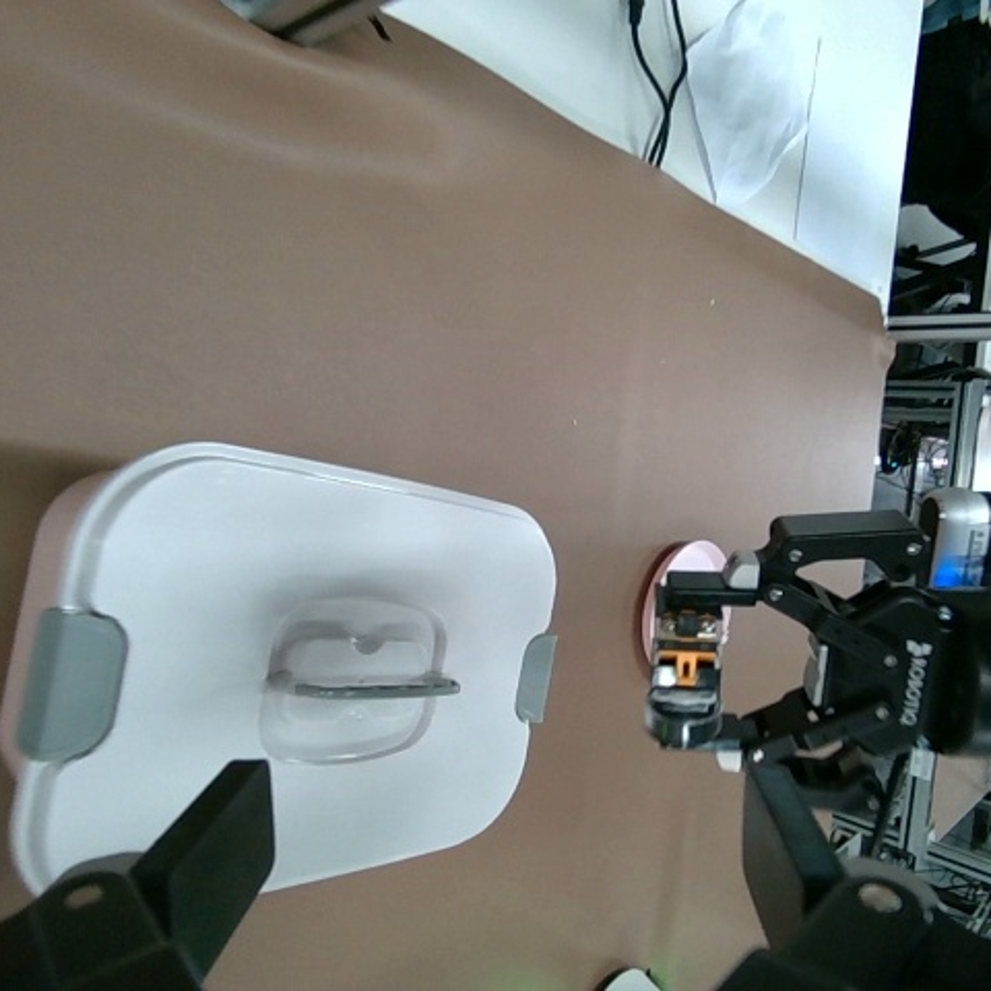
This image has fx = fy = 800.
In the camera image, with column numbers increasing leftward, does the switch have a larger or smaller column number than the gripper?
smaller
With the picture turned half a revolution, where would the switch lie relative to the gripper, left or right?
left
